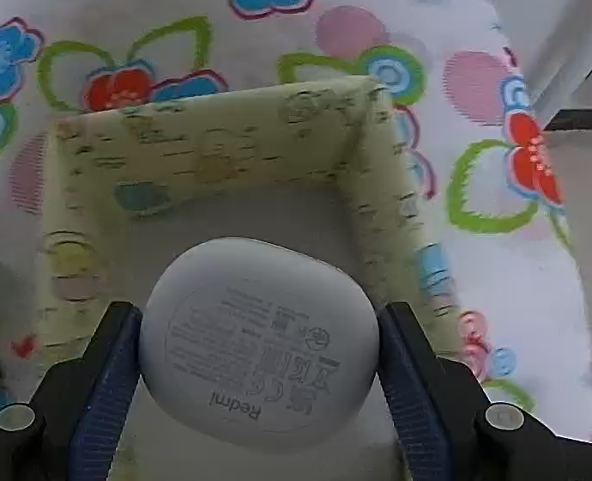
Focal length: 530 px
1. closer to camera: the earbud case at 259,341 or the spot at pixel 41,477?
The spot at pixel 41,477
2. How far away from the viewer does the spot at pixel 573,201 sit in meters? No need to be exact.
Around 1.12 m
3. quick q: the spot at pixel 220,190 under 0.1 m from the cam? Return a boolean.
False
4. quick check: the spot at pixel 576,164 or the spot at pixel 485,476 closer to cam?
The spot at pixel 485,476
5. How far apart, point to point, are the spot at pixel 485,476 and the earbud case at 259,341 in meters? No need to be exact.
Around 0.05 m
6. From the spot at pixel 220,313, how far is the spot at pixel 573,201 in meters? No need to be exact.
Around 1.21 m
